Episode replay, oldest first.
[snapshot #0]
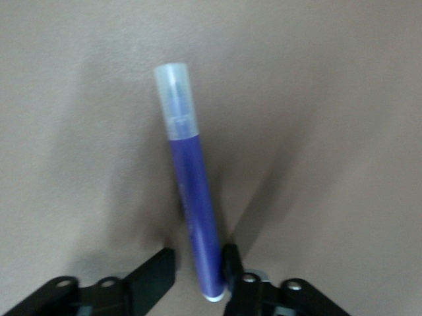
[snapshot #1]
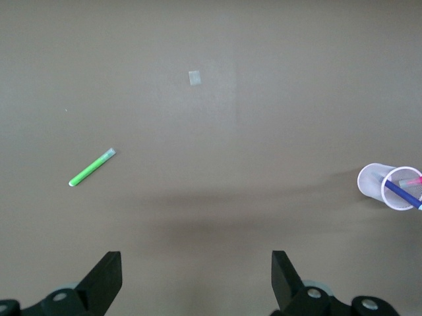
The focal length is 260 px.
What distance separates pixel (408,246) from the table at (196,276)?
20.6 inches

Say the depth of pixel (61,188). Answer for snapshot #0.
5.3 inches

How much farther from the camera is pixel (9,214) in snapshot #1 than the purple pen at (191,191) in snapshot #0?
19.1 inches

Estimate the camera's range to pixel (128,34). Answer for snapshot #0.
4.9 inches

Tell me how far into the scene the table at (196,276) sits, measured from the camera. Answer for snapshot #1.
24.8 inches

